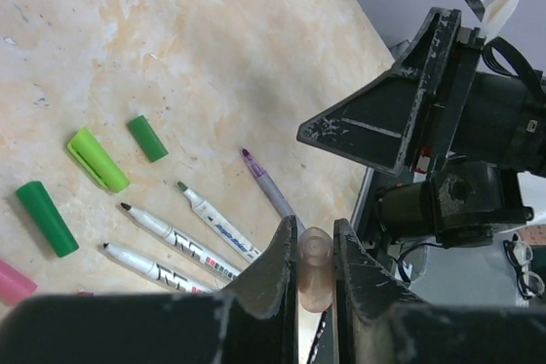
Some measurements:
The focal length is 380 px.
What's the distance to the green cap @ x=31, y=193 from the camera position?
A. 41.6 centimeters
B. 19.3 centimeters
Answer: B
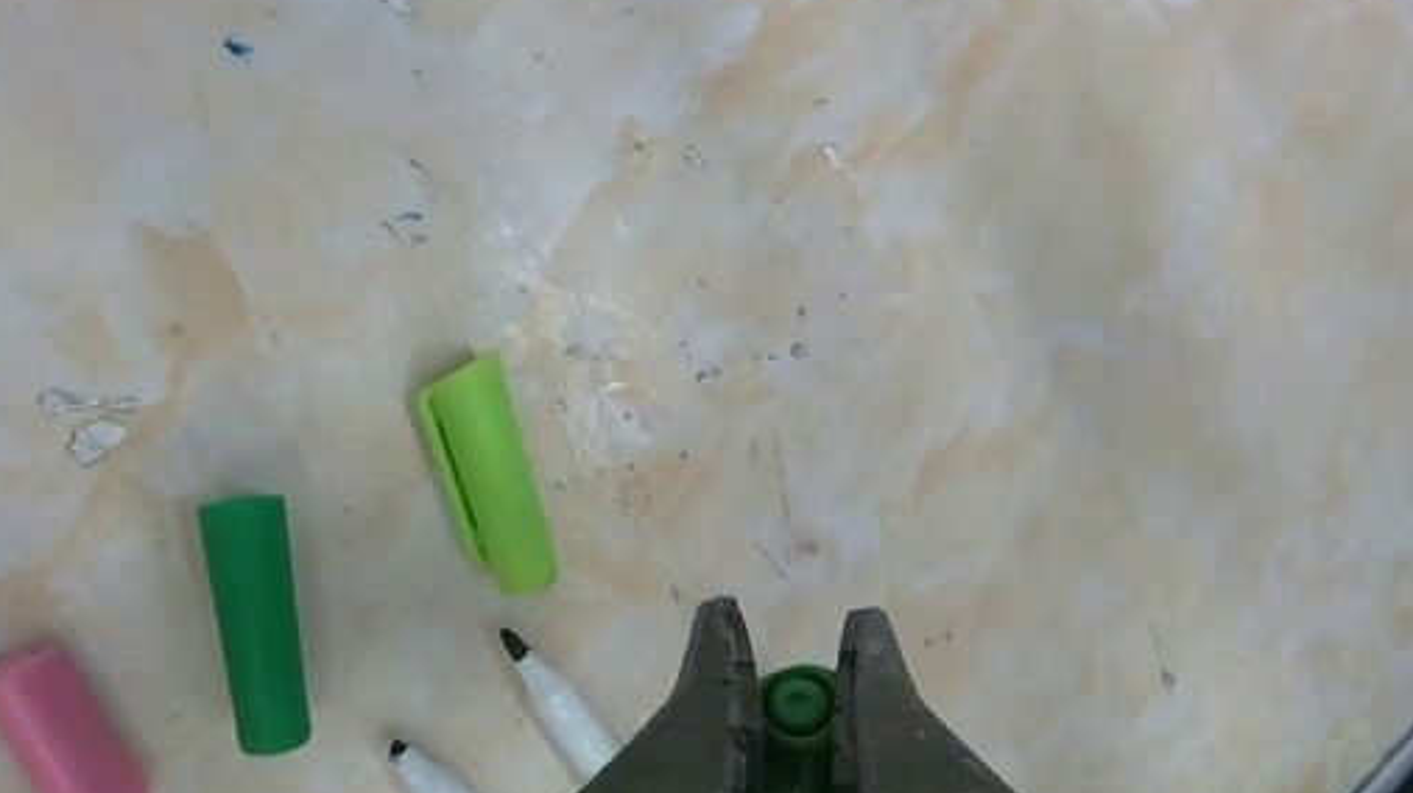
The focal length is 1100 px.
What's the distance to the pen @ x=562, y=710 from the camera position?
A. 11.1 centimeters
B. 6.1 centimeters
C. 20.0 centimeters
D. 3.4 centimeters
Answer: C
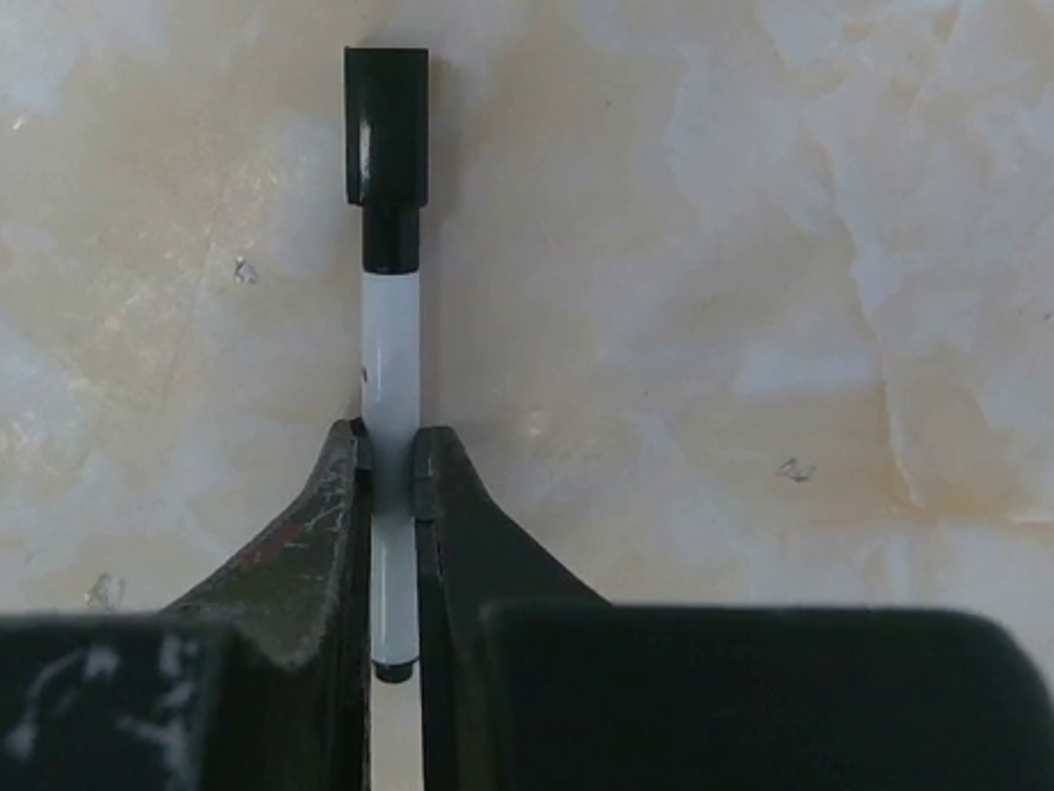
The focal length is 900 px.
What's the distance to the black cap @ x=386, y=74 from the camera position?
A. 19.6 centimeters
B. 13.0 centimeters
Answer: B
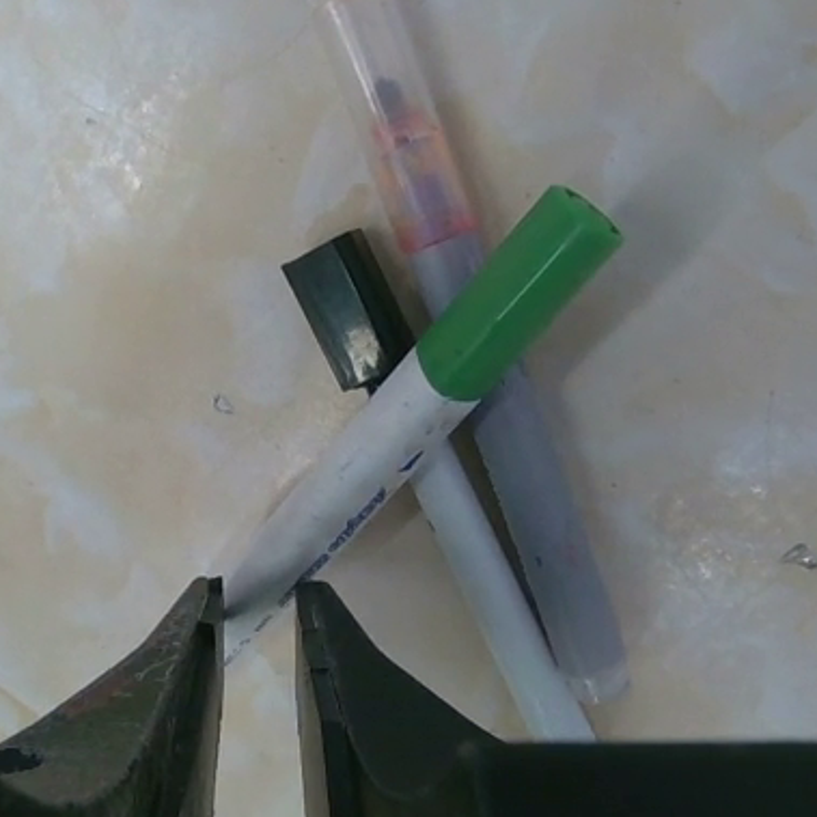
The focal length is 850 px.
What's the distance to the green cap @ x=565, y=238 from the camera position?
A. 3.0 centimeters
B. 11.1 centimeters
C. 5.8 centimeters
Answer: B
